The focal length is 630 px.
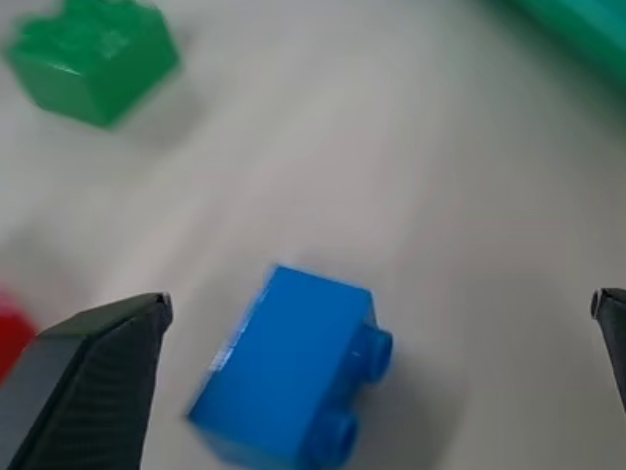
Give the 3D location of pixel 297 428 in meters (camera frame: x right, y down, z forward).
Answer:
(-0.002, 0.029, 0.095)

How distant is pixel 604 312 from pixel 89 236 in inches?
4.51

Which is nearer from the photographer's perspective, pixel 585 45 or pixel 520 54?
pixel 585 45

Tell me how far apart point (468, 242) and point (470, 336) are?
2.3cm

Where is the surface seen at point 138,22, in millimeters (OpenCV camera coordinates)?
(-48, -58, 177)

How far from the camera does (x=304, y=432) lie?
0.310ft

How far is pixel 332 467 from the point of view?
0.104 m

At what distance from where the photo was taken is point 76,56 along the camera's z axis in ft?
0.560

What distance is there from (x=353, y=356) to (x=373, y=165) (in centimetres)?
6.0

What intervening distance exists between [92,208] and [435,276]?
0.286 feet

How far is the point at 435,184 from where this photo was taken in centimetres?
14.4

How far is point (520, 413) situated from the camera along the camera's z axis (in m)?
0.103

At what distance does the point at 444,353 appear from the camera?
0.114 m

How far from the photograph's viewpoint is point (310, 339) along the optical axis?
0.104 meters

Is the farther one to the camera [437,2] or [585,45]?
[437,2]

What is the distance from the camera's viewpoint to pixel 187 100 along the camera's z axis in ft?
0.599

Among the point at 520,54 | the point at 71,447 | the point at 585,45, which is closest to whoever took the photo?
the point at 71,447
